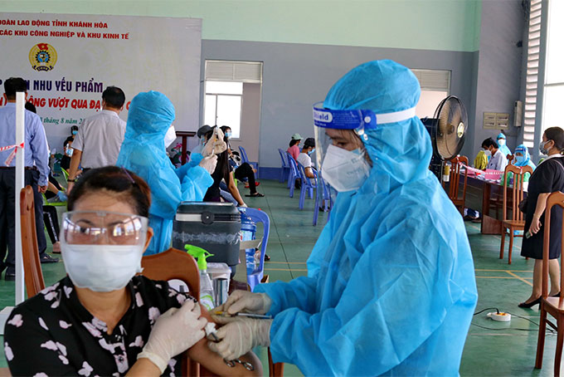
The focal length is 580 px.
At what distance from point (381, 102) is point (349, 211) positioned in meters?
0.27

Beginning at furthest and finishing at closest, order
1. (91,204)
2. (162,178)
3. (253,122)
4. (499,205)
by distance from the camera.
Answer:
1. (253,122)
2. (499,205)
3. (162,178)
4. (91,204)

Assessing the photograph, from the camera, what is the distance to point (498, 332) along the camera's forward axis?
11.7 ft

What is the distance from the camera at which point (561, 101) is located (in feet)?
33.1

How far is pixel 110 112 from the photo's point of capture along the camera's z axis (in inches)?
170

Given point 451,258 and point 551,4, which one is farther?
point 551,4

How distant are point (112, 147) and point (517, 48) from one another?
10.1 meters

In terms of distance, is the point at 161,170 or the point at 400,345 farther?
the point at 161,170

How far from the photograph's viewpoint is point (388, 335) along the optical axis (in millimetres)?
1180

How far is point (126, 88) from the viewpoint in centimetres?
1163

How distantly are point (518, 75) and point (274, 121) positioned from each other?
5159 mm

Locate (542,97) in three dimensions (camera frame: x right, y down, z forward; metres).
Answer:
(4.81, -1.68, 10.73)

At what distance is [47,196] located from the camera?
6.31 m

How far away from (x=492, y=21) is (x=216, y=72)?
575 centimetres

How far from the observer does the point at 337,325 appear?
3.99 feet

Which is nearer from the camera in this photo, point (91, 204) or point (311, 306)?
point (91, 204)

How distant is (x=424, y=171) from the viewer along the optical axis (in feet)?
4.35

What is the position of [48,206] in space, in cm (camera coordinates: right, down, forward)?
(-192, 15, 476)

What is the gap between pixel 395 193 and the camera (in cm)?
129

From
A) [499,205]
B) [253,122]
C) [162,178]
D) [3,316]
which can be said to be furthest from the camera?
[253,122]

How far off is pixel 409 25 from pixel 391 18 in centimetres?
39

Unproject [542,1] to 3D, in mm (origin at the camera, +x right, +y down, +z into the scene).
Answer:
(4783, -3440, 10656)

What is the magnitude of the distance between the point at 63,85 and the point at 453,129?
9.50 m
